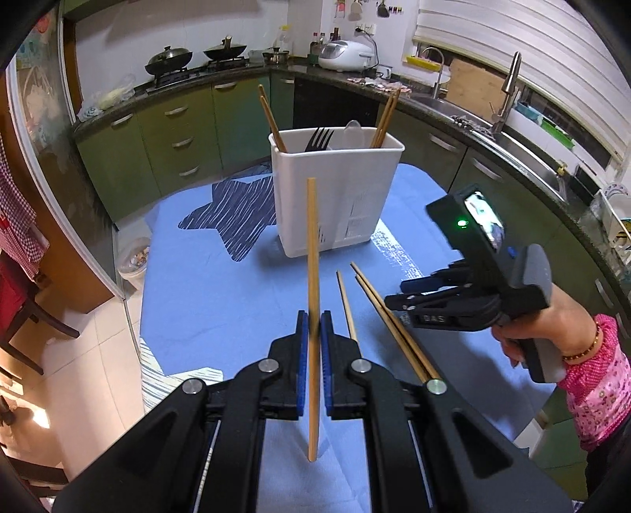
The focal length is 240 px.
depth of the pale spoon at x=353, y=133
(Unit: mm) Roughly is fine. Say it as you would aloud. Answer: two hundred sixty-five millimetres
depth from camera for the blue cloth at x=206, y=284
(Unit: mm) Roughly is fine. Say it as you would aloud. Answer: two hundred ninety-seven millimetres
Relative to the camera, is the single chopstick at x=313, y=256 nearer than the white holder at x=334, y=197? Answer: yes
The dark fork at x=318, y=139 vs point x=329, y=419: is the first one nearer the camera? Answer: no
